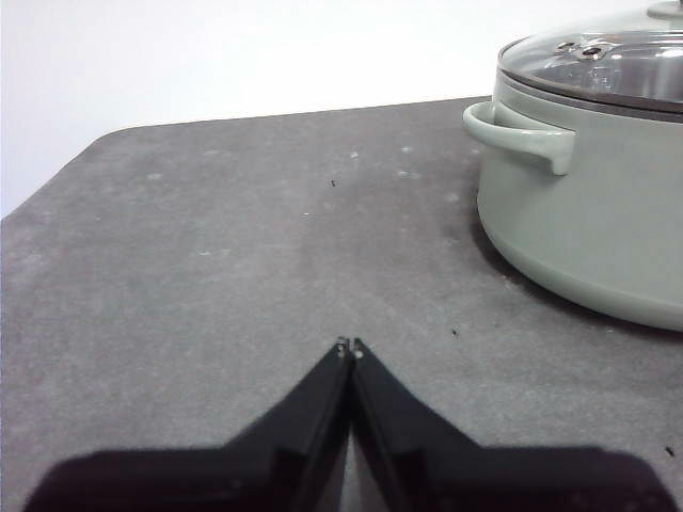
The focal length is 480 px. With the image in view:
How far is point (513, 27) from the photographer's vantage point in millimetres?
728

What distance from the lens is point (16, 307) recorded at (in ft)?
1.199

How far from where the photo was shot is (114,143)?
2.300 feet

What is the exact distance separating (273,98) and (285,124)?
77 mm

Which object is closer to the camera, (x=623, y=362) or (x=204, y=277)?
(x=623, y=362)

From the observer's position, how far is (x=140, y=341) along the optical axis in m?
0.322

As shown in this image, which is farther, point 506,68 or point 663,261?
point 506,68

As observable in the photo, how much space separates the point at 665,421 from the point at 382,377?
21.0 cm

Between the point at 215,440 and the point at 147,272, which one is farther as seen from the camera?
the point at 147,272

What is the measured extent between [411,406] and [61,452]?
241 mm

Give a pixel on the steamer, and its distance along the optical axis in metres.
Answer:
(598,204), 0.259 metres

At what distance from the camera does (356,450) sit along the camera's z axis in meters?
0.116

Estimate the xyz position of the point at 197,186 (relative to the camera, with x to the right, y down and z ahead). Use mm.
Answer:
(-168, -78, 539)

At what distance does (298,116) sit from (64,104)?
0.350 m

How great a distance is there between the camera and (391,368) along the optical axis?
0.939 ft

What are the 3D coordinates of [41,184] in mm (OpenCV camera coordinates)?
(-497, -117, 786)

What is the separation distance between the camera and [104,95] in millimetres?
730

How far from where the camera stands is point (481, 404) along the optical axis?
26.0cm
